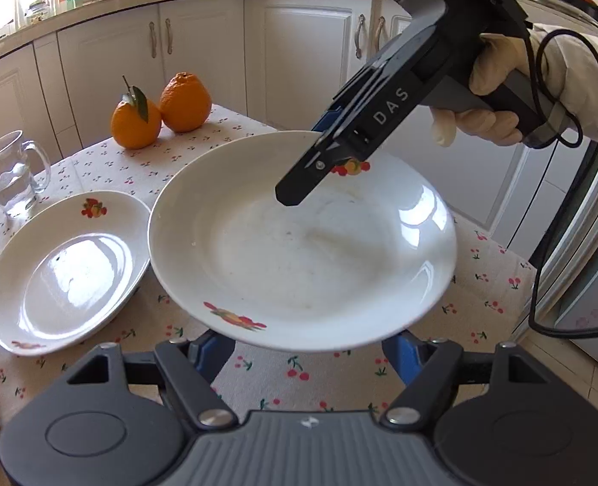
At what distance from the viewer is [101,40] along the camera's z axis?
0.753 meters

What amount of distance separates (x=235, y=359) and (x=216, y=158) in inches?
5.27

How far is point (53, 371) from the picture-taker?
17.0 centimetres

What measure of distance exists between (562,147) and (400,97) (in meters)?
0.744

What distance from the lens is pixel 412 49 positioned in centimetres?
12.4

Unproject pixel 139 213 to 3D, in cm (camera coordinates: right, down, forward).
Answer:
(-14.2, -2.7, 25.8)

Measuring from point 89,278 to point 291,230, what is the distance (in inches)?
7.31

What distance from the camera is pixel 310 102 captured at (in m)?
1.090

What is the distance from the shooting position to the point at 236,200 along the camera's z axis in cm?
21.6

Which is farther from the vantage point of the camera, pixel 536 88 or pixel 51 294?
pixel 51 294

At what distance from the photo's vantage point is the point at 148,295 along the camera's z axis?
0.227m

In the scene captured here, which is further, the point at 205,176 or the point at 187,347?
the point at 205,176

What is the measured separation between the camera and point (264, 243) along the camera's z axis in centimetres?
19.7

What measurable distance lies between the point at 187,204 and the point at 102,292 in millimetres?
119

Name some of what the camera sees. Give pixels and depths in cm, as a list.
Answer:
- plate (305, 251): 19.2 cm

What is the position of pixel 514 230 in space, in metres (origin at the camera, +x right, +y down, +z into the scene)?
(0.616, -0.040, 0.764)

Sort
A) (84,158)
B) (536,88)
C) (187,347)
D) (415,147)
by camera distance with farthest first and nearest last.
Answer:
(415,147)
(84,158)
(536,88)
(187,347)

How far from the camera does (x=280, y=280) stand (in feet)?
0.578
